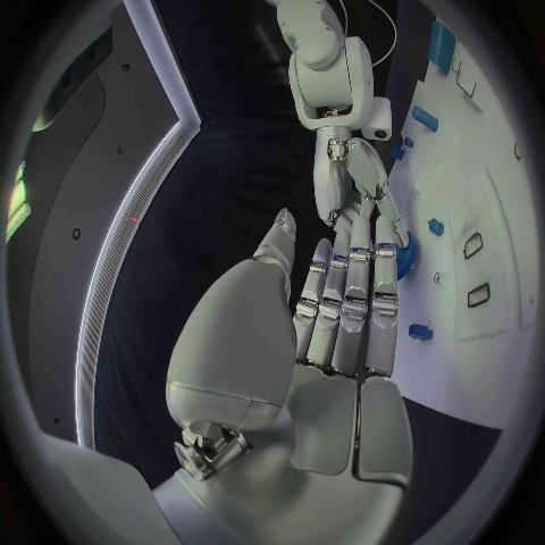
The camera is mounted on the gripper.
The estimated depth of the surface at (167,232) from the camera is 0.841 m.
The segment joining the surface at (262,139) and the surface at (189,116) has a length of 0.848 m.
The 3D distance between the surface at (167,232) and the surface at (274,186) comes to 0.715 m.
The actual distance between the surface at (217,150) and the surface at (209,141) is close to 0.198 m.
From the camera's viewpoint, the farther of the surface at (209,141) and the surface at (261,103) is the surface at (209,141).
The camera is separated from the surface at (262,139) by 0.910 m.
